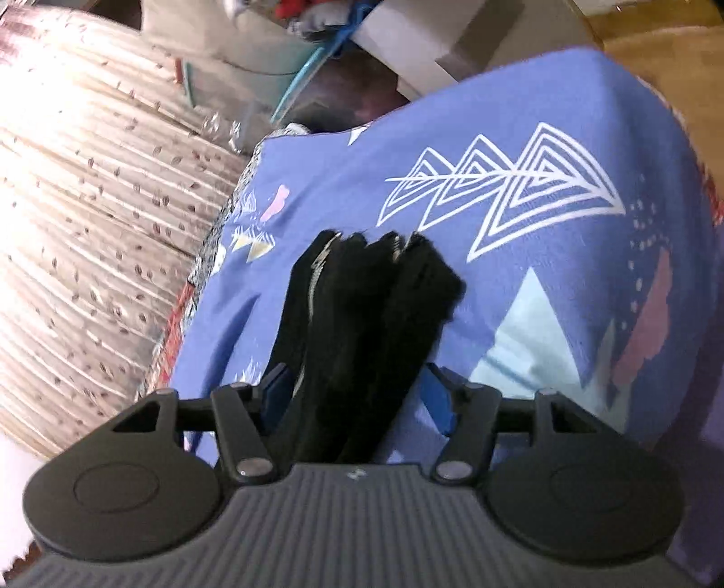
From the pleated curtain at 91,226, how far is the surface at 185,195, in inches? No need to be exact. 19in
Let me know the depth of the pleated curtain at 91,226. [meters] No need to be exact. 1.14m
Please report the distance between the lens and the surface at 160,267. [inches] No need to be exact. 52in
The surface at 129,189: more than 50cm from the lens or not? Yes
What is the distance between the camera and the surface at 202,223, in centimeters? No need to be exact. 136cm
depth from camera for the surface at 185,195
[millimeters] 1300mm
